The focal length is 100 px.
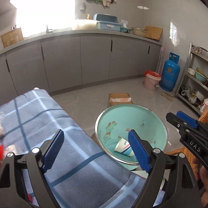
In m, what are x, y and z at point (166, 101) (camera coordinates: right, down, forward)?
(0.914, -0.043, 1.246)

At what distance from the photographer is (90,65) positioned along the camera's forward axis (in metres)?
1.140

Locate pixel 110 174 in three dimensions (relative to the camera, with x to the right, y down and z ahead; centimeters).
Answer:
(1.7, 13.8, 16.0)

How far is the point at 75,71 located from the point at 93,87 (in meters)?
0.349

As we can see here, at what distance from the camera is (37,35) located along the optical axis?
911mm

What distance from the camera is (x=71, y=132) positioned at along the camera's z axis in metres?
0.233

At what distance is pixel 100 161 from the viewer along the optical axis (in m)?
0.179

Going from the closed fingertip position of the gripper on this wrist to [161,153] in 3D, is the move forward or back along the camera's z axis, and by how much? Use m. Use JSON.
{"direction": "back", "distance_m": 0.065}

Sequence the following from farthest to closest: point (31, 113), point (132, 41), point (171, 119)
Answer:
point (132, 41), point (31, 113), point (171, 119)

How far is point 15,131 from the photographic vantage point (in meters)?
0.201

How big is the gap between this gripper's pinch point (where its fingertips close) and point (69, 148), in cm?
11.3

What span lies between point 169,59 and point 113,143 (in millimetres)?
1636

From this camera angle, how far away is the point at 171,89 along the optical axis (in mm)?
1464

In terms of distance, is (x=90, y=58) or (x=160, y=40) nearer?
(x=90, y=58)

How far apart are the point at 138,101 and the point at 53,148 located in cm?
120.9

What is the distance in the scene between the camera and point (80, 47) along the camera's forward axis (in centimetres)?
94.4

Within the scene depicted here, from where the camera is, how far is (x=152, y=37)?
58.10 inches

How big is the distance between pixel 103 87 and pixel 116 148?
3.467 ft

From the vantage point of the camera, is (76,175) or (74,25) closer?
(76,175)

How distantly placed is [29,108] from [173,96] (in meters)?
1.822

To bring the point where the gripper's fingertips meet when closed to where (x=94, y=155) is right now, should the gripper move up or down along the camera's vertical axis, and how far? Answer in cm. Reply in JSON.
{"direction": "down", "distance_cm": 7.3}

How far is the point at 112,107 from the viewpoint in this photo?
1.066 feet

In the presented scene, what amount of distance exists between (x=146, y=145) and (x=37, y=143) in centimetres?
24.3

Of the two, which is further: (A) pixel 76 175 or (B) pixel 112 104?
(B) pixel 112 104

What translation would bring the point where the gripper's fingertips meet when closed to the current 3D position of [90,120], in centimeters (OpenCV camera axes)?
(-11.4, 11.6, 78.2)

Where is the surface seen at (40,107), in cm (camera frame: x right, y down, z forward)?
(-21.7, 1.1, 29.2)

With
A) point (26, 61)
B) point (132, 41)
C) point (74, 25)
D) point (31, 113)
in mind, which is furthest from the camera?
point (132, 41)
